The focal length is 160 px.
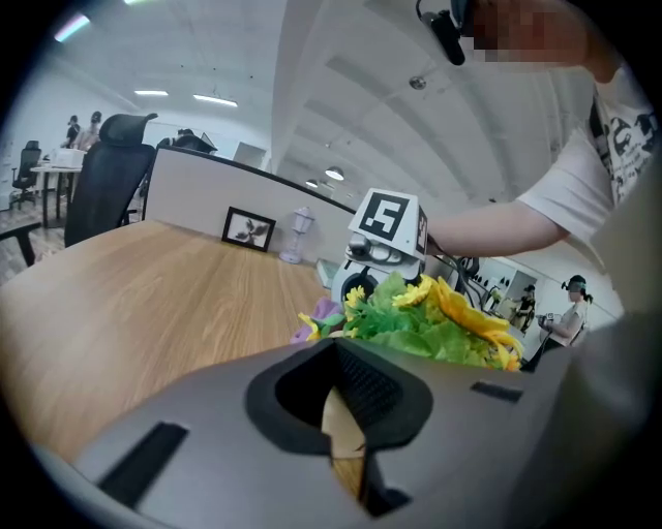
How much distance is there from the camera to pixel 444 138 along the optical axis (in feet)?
7.72

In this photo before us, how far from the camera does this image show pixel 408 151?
329.8 cm

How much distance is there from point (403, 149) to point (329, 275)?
452.9cm

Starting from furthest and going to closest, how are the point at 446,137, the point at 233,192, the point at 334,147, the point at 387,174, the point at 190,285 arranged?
the point at 387,174 → the point at 334,147 → the point at 446,137 → the point at 233,192 → the point at 190,285

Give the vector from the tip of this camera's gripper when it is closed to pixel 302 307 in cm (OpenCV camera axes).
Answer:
(-6.4, 3.2, 18.1)

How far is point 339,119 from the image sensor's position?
9.780 ft

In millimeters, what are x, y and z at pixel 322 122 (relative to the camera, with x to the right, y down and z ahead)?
(-243, -3672, 3229)

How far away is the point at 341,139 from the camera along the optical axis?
3.77m

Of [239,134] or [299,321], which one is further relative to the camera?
[239,134]

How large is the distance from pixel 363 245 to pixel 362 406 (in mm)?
168

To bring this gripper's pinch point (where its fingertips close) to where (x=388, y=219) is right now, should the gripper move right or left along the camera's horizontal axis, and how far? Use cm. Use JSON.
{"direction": "right", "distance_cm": 6.1}

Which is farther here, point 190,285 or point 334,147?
point 334,147

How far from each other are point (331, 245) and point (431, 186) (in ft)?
18.12

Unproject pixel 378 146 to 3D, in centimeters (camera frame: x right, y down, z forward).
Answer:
(126.6, -319.6, 356.5)

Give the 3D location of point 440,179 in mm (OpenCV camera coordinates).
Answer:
(3236, -2509, 3760)

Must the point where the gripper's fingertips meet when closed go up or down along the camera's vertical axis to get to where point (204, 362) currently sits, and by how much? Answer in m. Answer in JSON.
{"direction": "down", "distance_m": 0.049}

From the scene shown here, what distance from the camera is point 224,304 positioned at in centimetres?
21.0

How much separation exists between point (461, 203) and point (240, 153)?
710.5cm

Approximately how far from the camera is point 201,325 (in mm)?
154

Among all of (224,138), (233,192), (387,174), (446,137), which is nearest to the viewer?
(233,192)

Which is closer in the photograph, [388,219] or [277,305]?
[388,219]

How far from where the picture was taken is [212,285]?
9.15 inches

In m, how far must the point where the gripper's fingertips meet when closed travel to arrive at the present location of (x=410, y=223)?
0.14

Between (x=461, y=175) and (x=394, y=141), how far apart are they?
2.03m

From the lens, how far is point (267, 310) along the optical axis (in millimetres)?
242

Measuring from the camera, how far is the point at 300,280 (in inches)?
16.01

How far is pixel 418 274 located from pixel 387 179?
604.4cm
